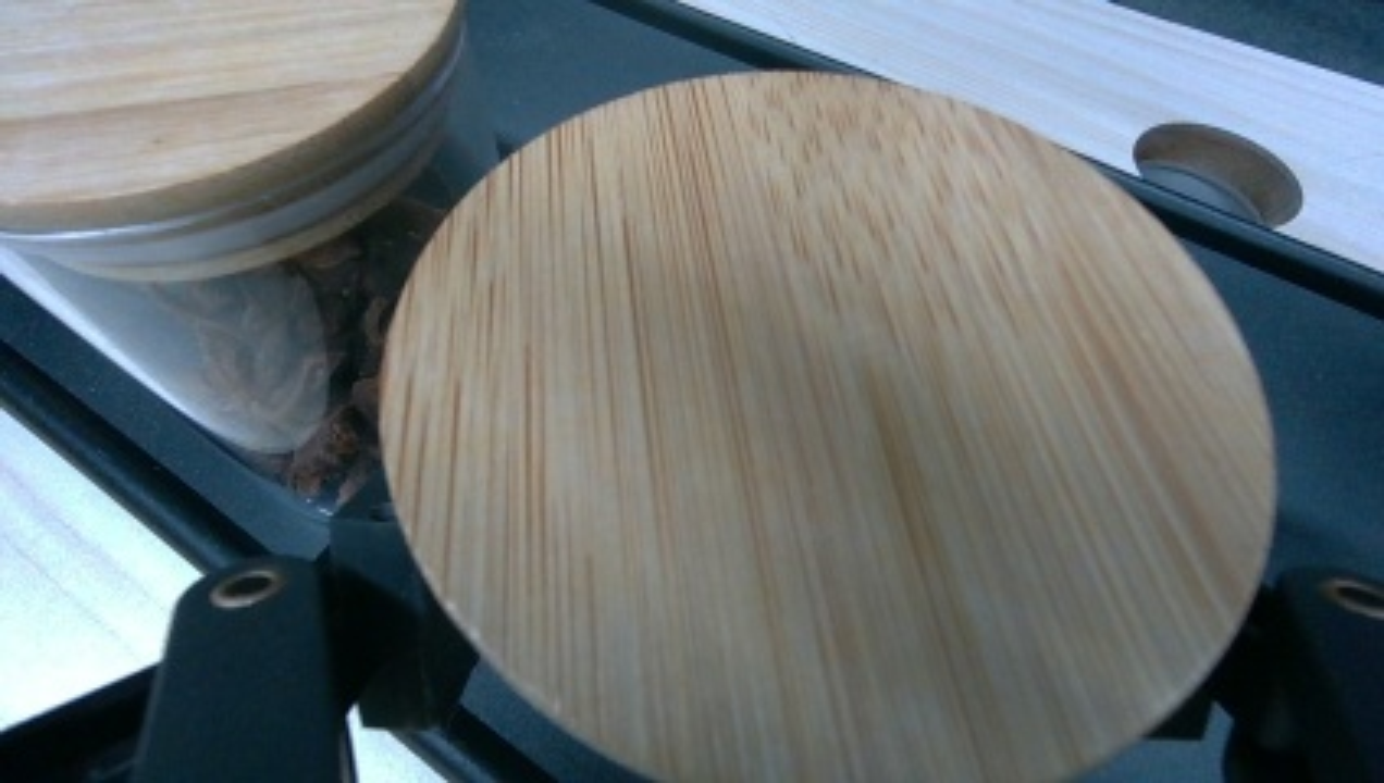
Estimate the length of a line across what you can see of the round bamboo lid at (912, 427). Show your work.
Real span ≈ 8.6 cm
Endpoints: (380, 427), (1271, 427)
Span in pixels = 1271 - 380 = 891 px
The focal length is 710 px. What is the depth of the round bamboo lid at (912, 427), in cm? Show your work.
Distance from the camera = focal length · real span / span in pixels = 710 · 8.6 / 891 = 6.9 cm
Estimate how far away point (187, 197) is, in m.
0.068
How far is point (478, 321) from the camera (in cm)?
7.4
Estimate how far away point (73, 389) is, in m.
0.152
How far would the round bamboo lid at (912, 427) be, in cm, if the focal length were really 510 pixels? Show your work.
Distance from the camera = focal length · real span / span in pixels = 510 · 8.6 / 891 = 4.9 cm
